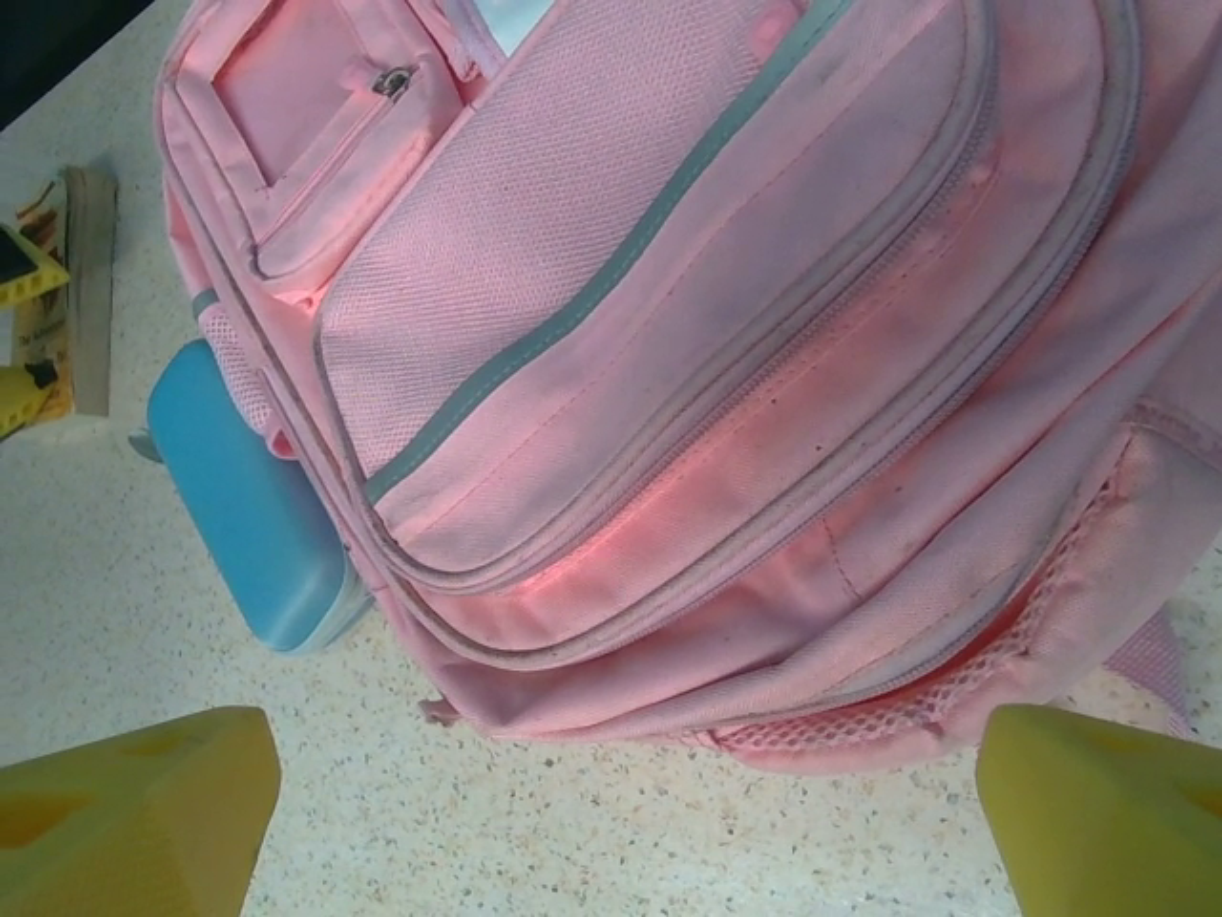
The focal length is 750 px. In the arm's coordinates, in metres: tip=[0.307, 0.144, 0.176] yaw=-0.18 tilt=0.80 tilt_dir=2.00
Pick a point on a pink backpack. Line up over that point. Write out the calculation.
Pink backpack: pixel (736, 367)
Going straight down, the gripper lands at: (820, 676)
Gap right in the image ~ -0.013 m
Gap up in the image ~ 0.070 m
Image right, in the arm's axes = (cos(yaw), sin(yaw)) = (cos(-0.18), sin(-0.18)) = (0.984, -0.179)
Image up, in the arm's axes = (-sin(yaw), cos(yaw)) = (0.179, 0.984)
Move = gap right * image right + gap up * image up = -0.013 * (0.984, -0.179) + 0.070 * (0.179, 0.984) = (0.000, 0.071) m
Target = tip + move = (0.307, 0.144) + (0.000, 0.071) = (0.307, 0.215) m
Length of the move = sqrt(0.000**2 + 0.071**2) = 0.071 m
Lined up to begin with (within 0.02 m)? 0.071 >= 0.02, so no
